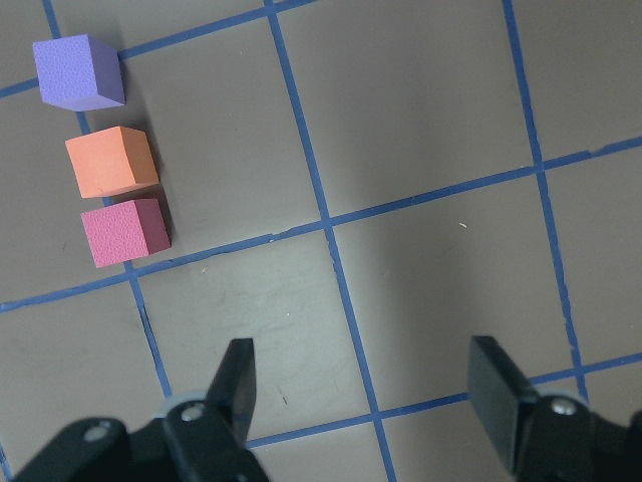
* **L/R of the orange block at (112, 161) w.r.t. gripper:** left
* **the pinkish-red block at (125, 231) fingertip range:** 40.2 centimeters
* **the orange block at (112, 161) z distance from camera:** 48.0 centimeters
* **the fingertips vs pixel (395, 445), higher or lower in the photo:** higher
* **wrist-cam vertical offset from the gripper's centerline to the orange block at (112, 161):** up 5.1 centimeters
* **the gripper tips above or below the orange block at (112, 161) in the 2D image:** below
